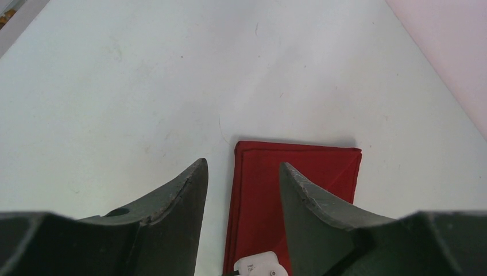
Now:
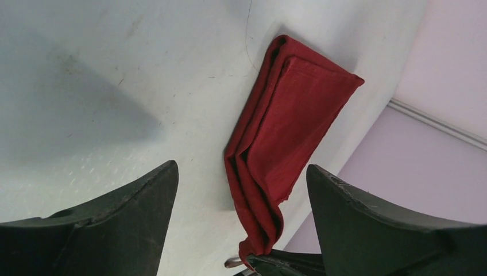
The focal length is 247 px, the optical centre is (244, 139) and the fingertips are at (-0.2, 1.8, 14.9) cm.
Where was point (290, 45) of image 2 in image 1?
[244, 145]
